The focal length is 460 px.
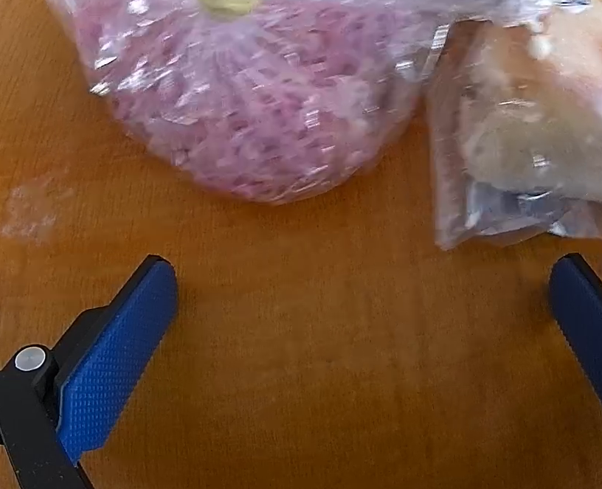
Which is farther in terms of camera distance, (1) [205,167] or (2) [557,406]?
(1) [205,167]

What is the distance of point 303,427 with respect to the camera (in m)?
0.105

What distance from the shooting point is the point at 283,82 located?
105 mm

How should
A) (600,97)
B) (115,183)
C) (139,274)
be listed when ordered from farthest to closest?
1. (115,183)
2. (139,274)
3. (600,97)

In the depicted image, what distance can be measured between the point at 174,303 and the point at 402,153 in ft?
0.255

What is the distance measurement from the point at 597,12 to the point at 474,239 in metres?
0.069

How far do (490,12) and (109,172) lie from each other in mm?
122

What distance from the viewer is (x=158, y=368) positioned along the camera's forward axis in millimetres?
114

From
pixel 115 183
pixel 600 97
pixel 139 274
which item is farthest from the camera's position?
pixel 115 183

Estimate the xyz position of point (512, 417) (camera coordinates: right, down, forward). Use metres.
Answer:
(0.049, 0.045, 0.098)

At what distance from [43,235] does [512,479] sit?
150mm

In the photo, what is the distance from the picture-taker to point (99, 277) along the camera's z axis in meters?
0.125

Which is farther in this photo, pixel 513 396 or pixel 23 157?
pixel 23 157

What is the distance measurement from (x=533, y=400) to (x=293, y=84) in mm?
98

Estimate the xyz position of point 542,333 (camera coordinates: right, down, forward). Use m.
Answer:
(0.061, 0.026, 0.105)

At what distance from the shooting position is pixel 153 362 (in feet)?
0.376

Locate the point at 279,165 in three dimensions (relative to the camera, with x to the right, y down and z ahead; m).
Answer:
(-0.005, -0.020, 0.114)

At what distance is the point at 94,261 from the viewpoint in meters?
0.128

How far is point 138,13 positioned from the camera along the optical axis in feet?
0.354

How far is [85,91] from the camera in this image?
0.156m

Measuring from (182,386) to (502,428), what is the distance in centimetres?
7.9

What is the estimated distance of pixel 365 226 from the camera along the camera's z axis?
123 mm

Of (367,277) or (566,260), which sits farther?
(367,277)
